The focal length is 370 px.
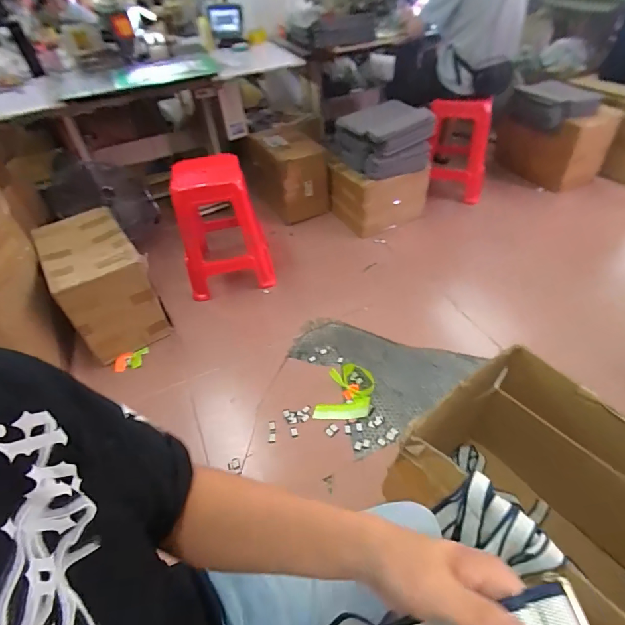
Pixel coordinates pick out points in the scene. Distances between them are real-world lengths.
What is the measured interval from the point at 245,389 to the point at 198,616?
99.8 centimetres

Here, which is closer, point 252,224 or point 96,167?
point 252,224

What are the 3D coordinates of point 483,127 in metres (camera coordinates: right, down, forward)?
(0.881, -0.953, 1.920)

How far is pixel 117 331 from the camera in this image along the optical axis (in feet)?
4.885

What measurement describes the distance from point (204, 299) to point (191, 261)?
20.7cm

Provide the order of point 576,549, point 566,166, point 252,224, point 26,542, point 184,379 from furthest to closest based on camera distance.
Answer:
point 566,166, point 252,224, point 184,379, point 576,549, point 26,542

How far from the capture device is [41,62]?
5.664ft

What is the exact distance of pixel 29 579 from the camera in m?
0.211

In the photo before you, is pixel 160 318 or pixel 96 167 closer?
pixel 160 318

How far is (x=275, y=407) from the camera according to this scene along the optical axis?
4.444 ft

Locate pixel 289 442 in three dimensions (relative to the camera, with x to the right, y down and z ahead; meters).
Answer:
(-0.078, 0.443, 1.272)

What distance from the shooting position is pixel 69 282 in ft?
4.262

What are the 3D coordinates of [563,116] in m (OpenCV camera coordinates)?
(1.393, -1.087, 2.065)

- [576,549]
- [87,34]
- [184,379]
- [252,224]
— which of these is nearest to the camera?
[576,549]

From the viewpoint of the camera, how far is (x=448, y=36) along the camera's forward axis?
2020 millimetres

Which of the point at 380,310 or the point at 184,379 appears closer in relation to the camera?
the point at 184,379

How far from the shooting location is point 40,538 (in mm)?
230

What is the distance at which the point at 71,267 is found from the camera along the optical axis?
1.339 metres

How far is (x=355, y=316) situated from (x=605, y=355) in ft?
3.750

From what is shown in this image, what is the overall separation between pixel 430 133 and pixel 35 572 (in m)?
2.084

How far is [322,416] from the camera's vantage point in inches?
51.87

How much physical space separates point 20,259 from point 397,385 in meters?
1.407

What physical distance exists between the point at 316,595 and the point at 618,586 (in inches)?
41.18
